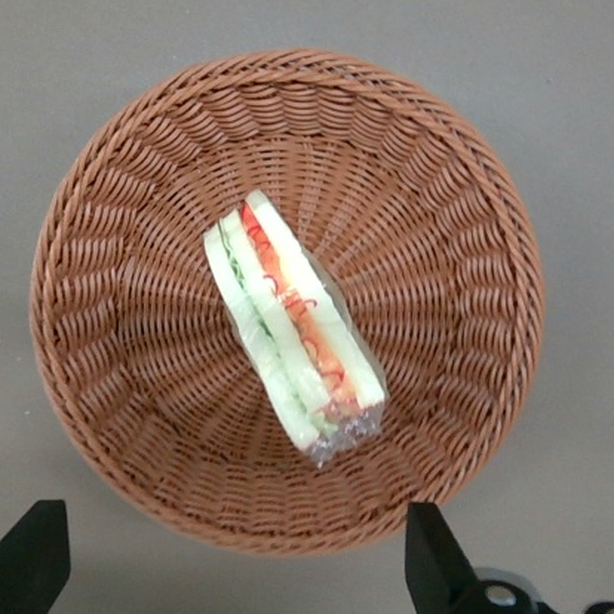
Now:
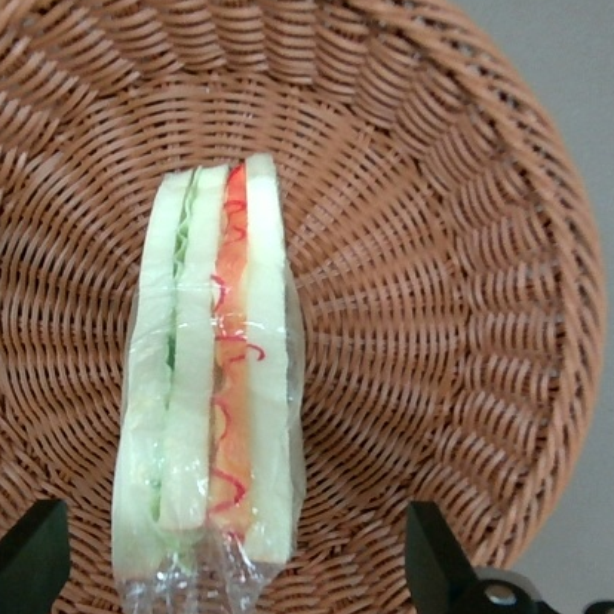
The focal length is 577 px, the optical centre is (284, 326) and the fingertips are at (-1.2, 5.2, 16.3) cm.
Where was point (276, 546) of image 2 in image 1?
[374, 392]
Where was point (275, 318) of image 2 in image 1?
[311, 280]
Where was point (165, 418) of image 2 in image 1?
[281, 361]
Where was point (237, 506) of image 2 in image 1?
[343, 383]
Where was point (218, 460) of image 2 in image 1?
[321, 367]
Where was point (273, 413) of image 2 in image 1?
[336, 327]
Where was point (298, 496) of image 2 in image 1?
[375, 367]
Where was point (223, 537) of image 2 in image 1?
[344, 400]
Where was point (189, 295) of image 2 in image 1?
[257, 294]
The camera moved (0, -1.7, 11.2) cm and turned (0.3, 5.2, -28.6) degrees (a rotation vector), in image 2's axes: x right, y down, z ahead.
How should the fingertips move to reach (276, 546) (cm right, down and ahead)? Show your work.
Same point in image 1: (374, 392)
Lens distortion: small
Without the rotation = (374, 392) rotated by (-0.3, -5.2, 28.6) degrees = (280, 417)
Disparity in y = 417 − 546 = -129 px
Pixels from centre = 417 − 326 = 91 px
Depth = (focal length × move down − pixels from centre × move ahead) / disparity = (577 × (-1.7) − 91 × 11.2) / (-129) = (-980.9 − 1019.2) / (-129) = -2000.1 / (-129) = 15.5 cm
Right of the camera = (x − centre x) × depth / focal length = (276 − 284) × 15.5 / 577 = -0.2 cm
Down from the camera = (y − centre y) × depth / focal length = (546 − 326) × 15.5 / 577 = 5.9 cm
Offset = (right, down, depth) − fingertips = (-0.2, 5.9, 15.5) − (-1.2, 5.2, 16.3) = (1.0, 0.7, -0.8) cm
Between the fingers? yes
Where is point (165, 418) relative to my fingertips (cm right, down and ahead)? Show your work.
Same point in image 1: (281, 361)
Lens distortion: small
Without the rotation = (281, 361) rotated by (-0.3, -5.2, 28.6) degrees = (213, 346)
Disparity in y = 346 − 418 = -72 px
Pixels from centre = 346 − 326 = 20 px
Depth = (focal length × move down − pixels from centre × move ahead) / disparity = (577 × (-1.7) − 20 × 11.2) / (-72) = (-980.9 − 224) / (-72) = -1204.9 / (-72) = 16.7 cm
Right of the camera = (x − centre x) × depth / focal length = (165 − 284) × 16.7 / 577 = -3.4 cm
Down from the camera = (y − centre y) × depth / focal length = (418 − 326) × 16.7 / 577 = 2.7 cm
Offset = (right, down, depth) − fingertips = (-3.4, 2.7, 16.7) − (-1.2, 5.2, 16.3) = (-2.2, -2.5, 0.4) cm
Between the fingers? no
